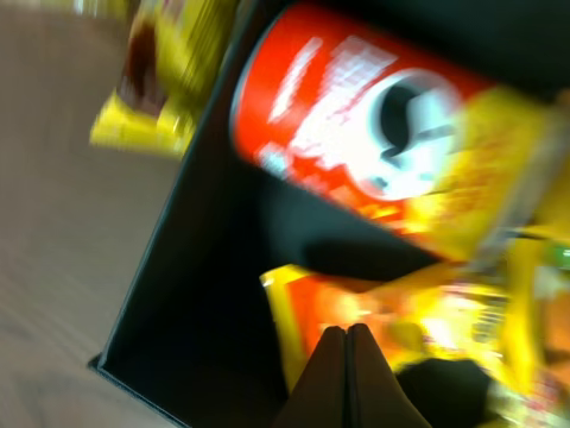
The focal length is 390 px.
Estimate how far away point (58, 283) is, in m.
0.24
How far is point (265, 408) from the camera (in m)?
0.16
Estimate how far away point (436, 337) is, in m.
0.15
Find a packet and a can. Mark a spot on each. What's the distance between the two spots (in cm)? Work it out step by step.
Packet: pixel (147, 119), depth ≈ 18.1 cm
Can: pixel (413, 142), depth ≈ 11.7 cm
Offset across the image ≈ 11.6 cm
Depth offset = 18.1 - 11.7 = 6.4 cm
Total distance = √(offset across the image² + depth offset²) = √(11.6² + 6.4²) = 13.2 cm
